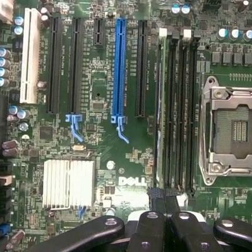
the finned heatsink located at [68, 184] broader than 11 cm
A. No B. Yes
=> A.
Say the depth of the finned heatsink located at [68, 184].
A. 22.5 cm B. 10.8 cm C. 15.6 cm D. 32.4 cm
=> A.
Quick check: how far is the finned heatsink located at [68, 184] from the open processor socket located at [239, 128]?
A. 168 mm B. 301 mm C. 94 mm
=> A.
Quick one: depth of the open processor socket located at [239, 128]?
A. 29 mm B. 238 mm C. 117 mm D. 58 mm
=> B.
